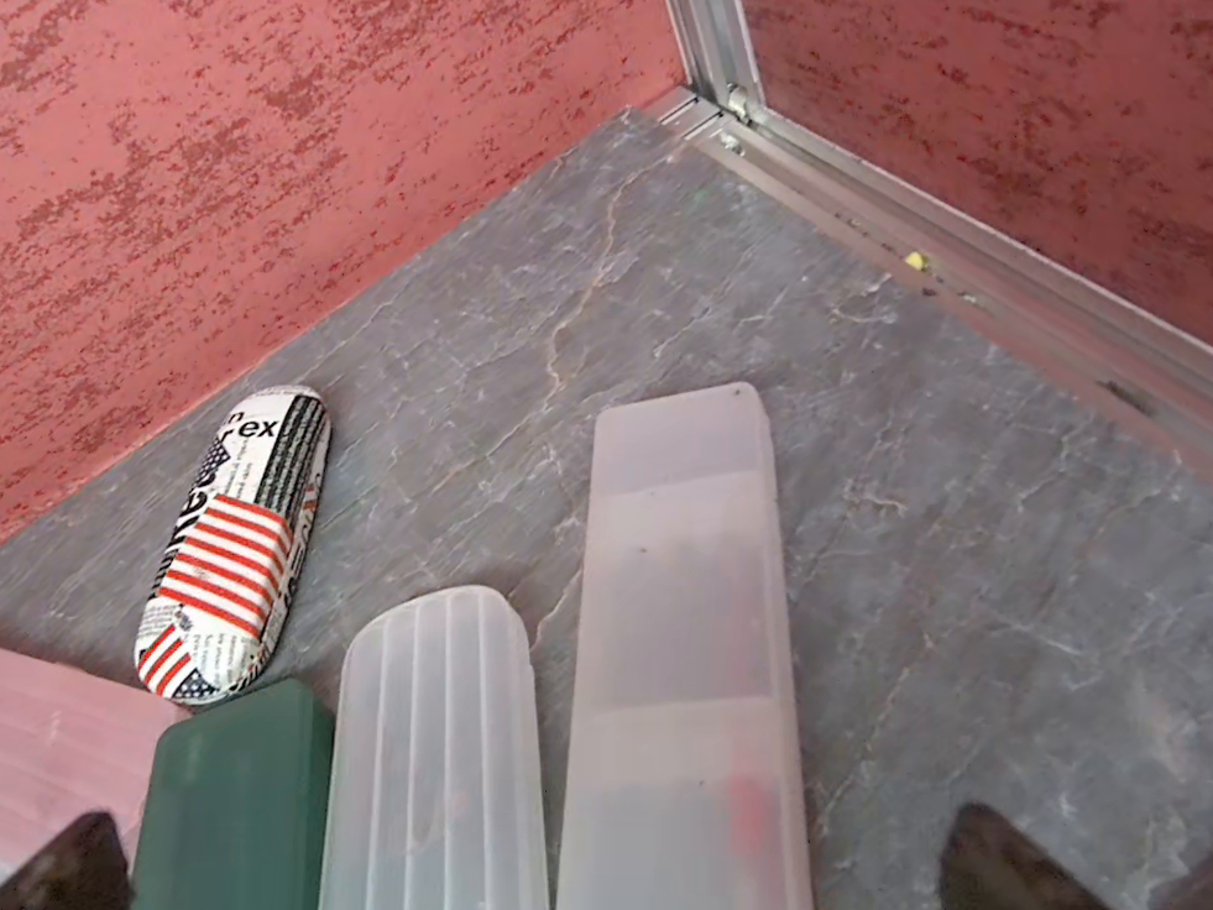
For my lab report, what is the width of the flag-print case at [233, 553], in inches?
roughly 2.5 inches

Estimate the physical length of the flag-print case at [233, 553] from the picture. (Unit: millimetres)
roughly 156 millimetres

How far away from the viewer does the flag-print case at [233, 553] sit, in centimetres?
roughly 37.9 centimetres

